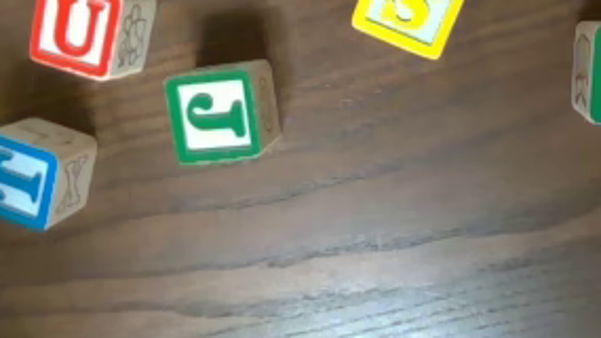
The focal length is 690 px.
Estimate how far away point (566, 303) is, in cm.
25.3
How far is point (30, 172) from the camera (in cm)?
24.4
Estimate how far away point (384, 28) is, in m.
0.213
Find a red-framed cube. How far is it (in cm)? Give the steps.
Pixel: (93, 13)
Edge pixels: (34, 15), (149, 40)
Size in the image = sqrt((149 - 34)**2 + (40 - 15)**2) = 118 px
Physical size ~ 4.0 cm
Depth = focal length * physical size / size in the image = 690 * 4.0 / 118 = 23.4 cm
